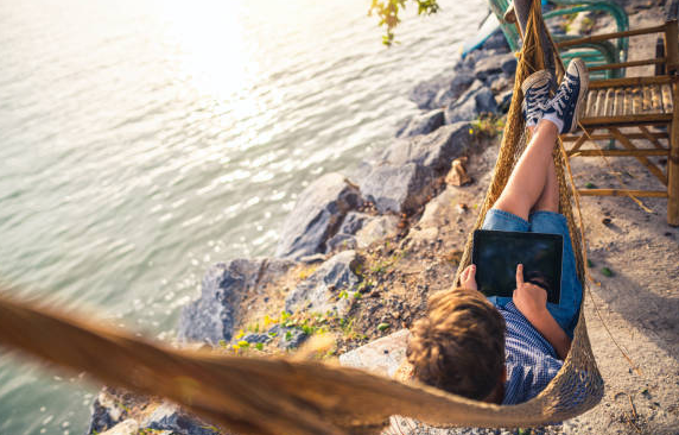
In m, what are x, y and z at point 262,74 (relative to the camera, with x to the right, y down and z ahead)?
(-2.21, -4.13, 10.69)

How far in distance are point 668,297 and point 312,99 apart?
767 centimetres

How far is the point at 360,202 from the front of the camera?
15.7ft

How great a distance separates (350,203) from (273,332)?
7.45 feet

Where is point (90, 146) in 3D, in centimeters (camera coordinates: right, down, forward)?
(-617, -175, 915)

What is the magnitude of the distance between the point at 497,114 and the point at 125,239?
6086mm

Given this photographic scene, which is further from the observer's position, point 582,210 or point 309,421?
point 582,210

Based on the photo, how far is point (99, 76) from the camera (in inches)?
560

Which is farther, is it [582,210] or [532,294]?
[582,210]

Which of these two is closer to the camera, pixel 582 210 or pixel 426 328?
pixel 426 328

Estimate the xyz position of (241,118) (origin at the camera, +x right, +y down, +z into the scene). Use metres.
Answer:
(-2.31, -2.33, 8.71)

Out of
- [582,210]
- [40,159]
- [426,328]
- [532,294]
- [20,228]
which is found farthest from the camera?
[40,159]

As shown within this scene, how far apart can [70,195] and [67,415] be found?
16.8 ft

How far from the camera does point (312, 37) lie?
41.2 ft

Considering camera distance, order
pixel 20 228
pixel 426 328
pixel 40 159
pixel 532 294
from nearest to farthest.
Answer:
pixel 426 328 < pixel 532 294 < pixel 20 228 < pixel 40 159

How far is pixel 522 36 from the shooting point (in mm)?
2316

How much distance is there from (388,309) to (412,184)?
6.30ft

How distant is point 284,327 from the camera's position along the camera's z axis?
289 cm

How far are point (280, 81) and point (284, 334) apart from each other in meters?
8.59

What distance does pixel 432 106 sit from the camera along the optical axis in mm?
7022

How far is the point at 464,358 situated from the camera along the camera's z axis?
1209 mm

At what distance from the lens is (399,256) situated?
3.22 m

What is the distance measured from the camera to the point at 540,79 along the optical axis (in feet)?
7.21
